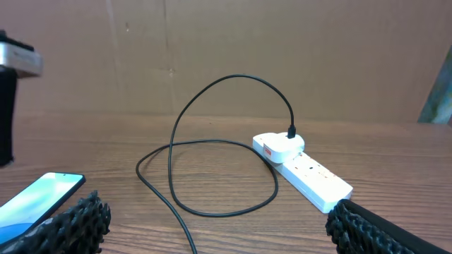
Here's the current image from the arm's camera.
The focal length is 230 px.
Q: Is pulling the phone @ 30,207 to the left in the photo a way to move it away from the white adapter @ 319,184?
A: Yes.
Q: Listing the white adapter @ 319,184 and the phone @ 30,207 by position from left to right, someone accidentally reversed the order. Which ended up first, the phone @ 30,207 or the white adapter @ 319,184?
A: The white adapter.
